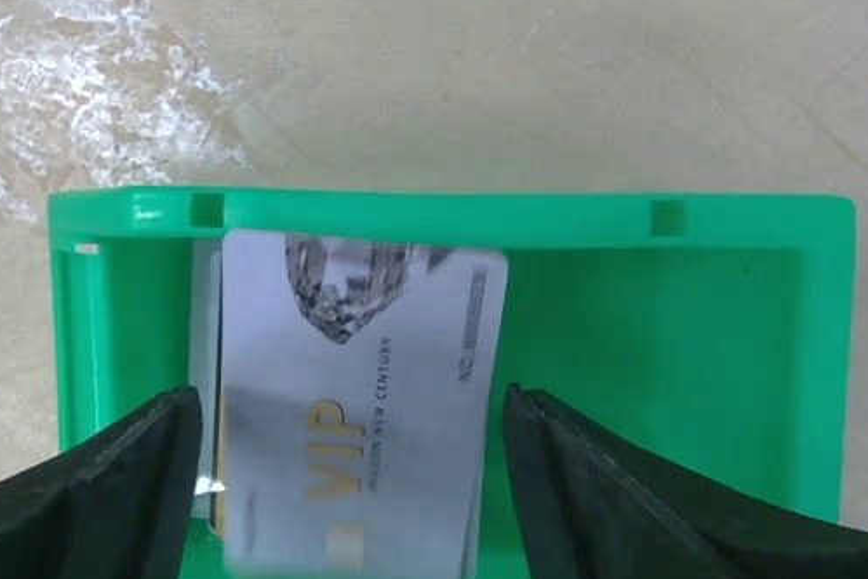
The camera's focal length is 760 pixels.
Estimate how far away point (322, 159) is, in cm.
22.5
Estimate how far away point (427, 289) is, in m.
0.14
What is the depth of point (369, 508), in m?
0.15
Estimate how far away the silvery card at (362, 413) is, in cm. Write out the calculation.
Real size ≈ 5.3 cm
Edges: (222, 402), (486, 424)
Size in the image = √((486 - 222)² + (424 - 402)²) = 265 px
Distance = focal length · real size / size in the image = 760 · 5.3 / 265 = 15.2 cm
